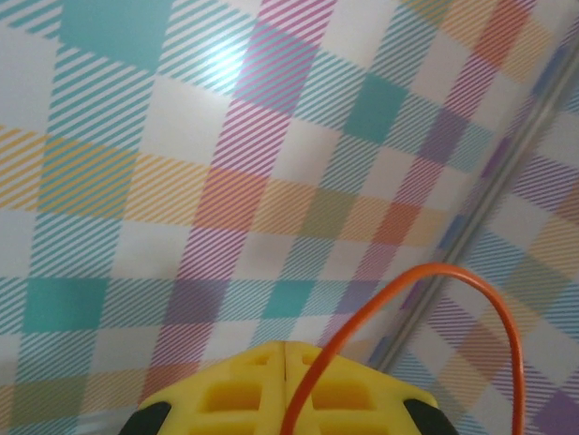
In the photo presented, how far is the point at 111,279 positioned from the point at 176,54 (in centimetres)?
28.8

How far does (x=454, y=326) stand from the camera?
82.6 centimetres

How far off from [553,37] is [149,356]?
0.87m

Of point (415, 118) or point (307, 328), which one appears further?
point (307, 328)

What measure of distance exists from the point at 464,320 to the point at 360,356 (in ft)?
0.85

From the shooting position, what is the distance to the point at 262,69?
42.9cm

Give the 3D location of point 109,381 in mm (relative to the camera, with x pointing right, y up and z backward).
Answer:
(-277, -251, -552)

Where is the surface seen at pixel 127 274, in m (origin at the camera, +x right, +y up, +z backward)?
(-0.212, -0.074, -0.476)

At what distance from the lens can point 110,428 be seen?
60.2 cm

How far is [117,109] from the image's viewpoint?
375 mm

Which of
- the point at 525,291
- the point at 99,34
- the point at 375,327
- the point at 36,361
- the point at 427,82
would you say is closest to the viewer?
the point at 99,34

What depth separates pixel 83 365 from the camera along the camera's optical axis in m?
0.51

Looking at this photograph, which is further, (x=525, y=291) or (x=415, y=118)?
(x=525, y=291)

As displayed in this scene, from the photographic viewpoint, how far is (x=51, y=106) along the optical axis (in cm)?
34.5

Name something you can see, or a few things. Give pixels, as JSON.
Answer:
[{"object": "orange cable", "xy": [394, 285]}]

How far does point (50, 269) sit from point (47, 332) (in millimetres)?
99

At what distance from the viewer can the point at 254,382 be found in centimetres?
7.0

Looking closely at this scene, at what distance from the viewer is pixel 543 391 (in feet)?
2.22
